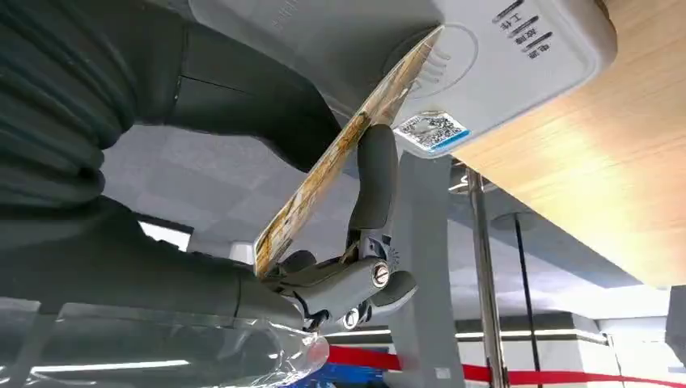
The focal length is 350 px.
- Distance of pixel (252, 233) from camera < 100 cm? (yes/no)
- No
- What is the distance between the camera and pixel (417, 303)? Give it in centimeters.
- Approx. 109.2 cm
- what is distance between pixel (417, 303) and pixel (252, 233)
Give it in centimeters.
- Approx. 154.8 cm
